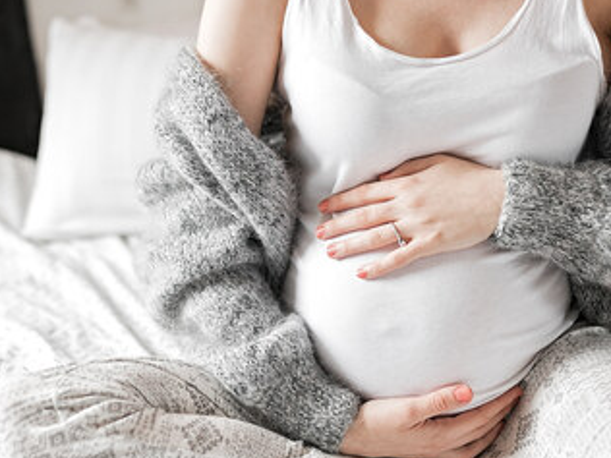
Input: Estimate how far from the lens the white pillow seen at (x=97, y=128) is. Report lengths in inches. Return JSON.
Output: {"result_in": 85.5}
